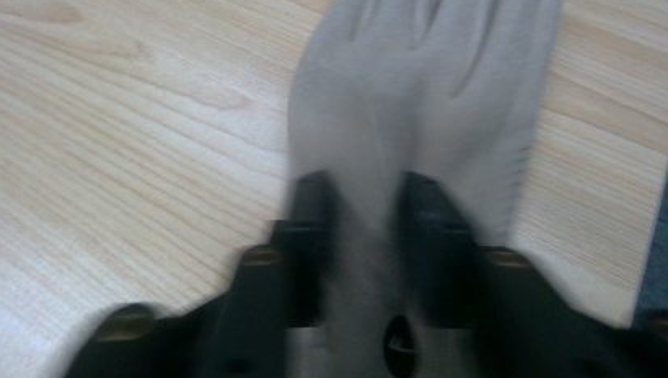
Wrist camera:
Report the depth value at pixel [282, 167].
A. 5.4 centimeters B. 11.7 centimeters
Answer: B. 11.7 centimeters
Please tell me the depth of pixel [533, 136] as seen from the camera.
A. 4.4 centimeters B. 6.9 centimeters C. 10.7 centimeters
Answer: C. 10.7 centimeters
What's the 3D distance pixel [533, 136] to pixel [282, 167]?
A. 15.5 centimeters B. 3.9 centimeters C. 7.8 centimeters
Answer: C. 7.8 centimeters
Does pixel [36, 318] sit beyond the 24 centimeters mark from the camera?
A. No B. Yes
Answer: A. No
